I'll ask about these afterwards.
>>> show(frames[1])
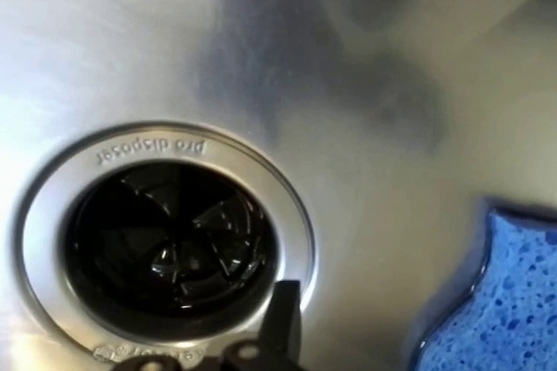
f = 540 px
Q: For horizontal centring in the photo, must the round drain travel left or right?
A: right
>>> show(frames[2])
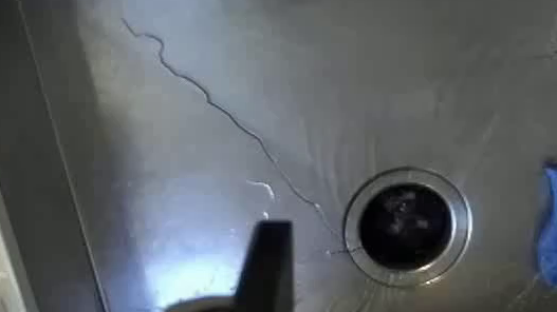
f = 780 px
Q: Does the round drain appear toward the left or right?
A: right
